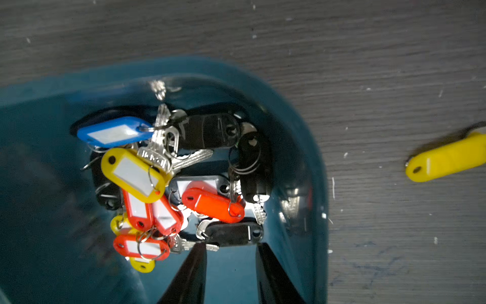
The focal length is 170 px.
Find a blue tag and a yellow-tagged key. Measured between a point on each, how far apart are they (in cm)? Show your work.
Blue tag: pixel (117, 132), depth ~ 10.4 cm
Yellow-tagged key: pixel (123, 168), depth ~ 11.4 cm
Offset across the image ~ 2.1 cm
Depth offset = 11.4 - 10.4 = 1.0 cm
Straight-line distance = sqrt(offset across the image**2 + depth offset**2) = sqrt(2.1**2 + 1.0**2) = 2.3 cm
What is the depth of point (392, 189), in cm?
12.2
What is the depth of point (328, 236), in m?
0.137
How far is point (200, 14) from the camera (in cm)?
10.2
